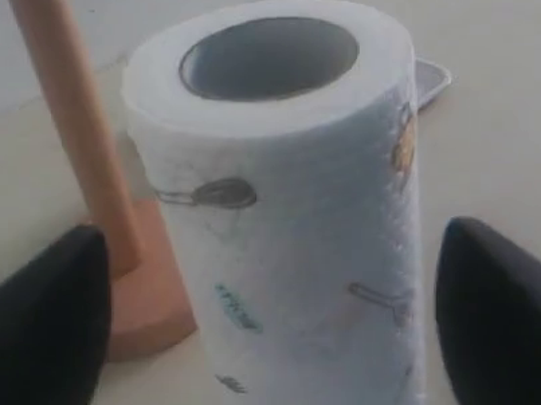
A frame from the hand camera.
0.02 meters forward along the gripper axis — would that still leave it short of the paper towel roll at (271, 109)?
yes

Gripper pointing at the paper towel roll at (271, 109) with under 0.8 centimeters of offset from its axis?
no

